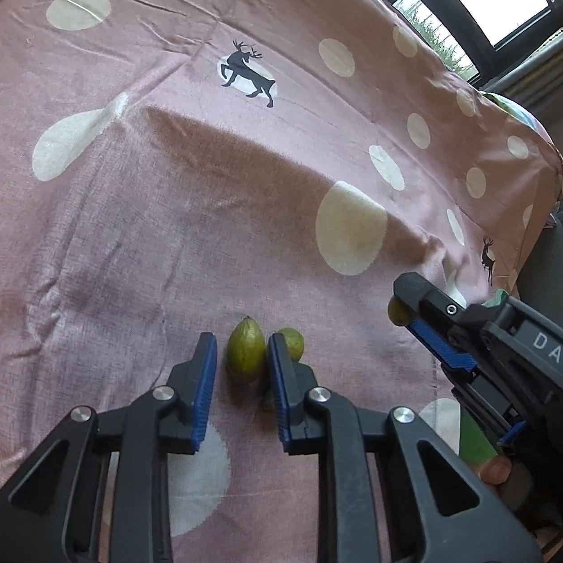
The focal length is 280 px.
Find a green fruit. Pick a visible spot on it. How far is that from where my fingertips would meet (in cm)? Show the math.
Where the fingertips would meet: pixel (247, 344), depth ~ 13.1 cm
Green fruit: pixel (245, 347), depth ~ 11.7 cm
Forward = object depth - fingertip depth = 11.7 - 13.1 = -1.4 cm
Right of the fingertips ~ -0.1 cm
Down from the fingertips ~ -0.3 cm
Straight-line distance = sqrt(forward**2 + right**2 + down**2) = sqrt((-1.4)**2 + (-0.1)**2 + (-0.3)**2) = 1.4 cm
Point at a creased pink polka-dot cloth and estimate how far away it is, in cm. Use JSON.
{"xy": [123, 168], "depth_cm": 10.9}
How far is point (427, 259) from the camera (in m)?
0.212
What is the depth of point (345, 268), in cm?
18.1
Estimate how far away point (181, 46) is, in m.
0.193
